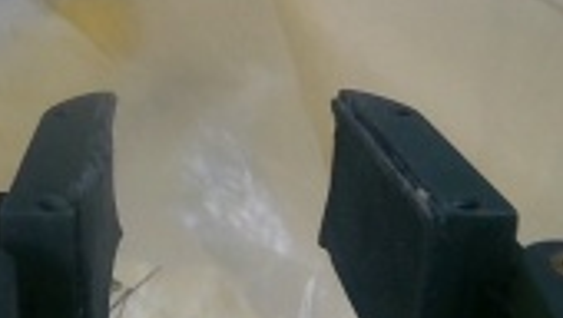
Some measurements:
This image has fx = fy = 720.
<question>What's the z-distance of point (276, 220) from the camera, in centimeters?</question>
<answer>About 28 cm.</answer>
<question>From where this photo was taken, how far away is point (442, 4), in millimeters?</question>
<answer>About 195 mm.</answer>
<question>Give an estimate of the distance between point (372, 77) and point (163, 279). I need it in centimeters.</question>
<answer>About 11 cm.</answer>
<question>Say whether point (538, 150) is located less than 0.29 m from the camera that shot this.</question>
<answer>Yes.</answer>
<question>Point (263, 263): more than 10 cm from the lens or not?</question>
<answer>Yes.</answer>
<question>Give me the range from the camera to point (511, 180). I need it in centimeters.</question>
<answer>About 22 cm.</answer>
